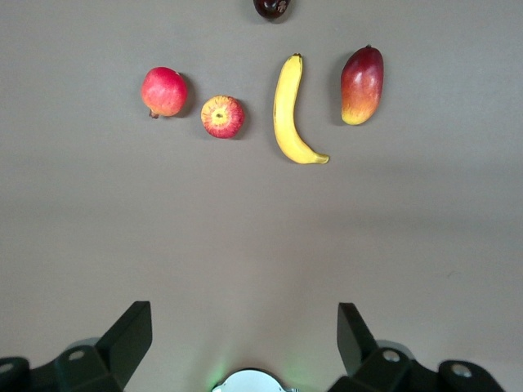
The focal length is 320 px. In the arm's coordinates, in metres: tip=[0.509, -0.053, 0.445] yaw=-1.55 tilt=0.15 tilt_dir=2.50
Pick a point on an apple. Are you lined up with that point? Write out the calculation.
Apple: at (221, 117)
Where the gripper would land: (280, 183)
Gap right in the image ≈ -0.093 m
Gap up in the image ≈ 0.123 m
Image right, in the arm's axes = (cos(yaw), sin(yaw)) = (cos(-1.55), sin(-1.55)) = (0.021, -1.000)
Image up, in the arm's axes = (-sin(yaw), cos(yaw)) = (1.000, 0.021)
Move = gap right * image right + gap up * image up = -0.093 * (0.021, -1.000) + 0.123 * (1.000, 0.021) = (0.121, 0.096) m
New position = tip + move = (0.509, -0.053) + (0.121, 0.096) = (0.630, 0.043) m
Length of the move = sqrt(0.121^2 + 0.096^2) = 0.154 m
Lined up (within 0.02 m)? 0.154 >= 0.02, so no
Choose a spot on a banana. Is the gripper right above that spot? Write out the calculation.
Banana: at (288, 110)
Where the gripper would land: (280, 183)
Gap right in the image ≈ 0.016 m
Gap up in the image ≈ 0.133 m
Image right, in the arm's axes = (cos(yaw), sin(yaw)) = (cos(-1.55), sin(-1.55)) = (0.021, -1.000)
Image up, in the arm's axes = (-sin(yaw), cos(yaw)) = (1.000, 0.021)
Move = gap right * image right + gap up * image up = 0.016 * (0.021, -1.000) + 0.133 * (1.000, 0.021) = (0.133, -0.013) m
New position = tip + move = (0.509, -0.053) + (0.133, -0.013) = (0.642, -0.066) m
Length of the move = sqrt(0.133^2 + (-0.013)^2) = 0.134 m
Lined up (within 0.02 m)? 0.134 >= 0.02, so no
